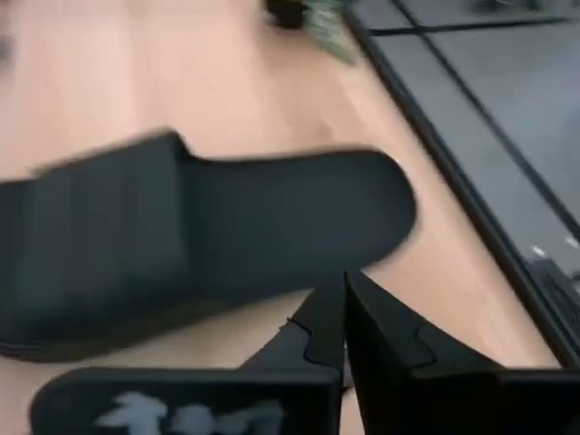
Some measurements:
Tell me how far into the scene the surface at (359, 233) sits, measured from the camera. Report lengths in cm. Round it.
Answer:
22 centimeters
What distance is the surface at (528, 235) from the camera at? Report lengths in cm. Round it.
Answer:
150 centimeters
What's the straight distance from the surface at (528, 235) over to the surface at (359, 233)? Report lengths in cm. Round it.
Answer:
157 centimeters
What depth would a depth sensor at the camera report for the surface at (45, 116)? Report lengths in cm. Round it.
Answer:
46 centimeters
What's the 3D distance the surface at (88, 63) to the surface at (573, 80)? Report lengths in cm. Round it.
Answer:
245 centimeters
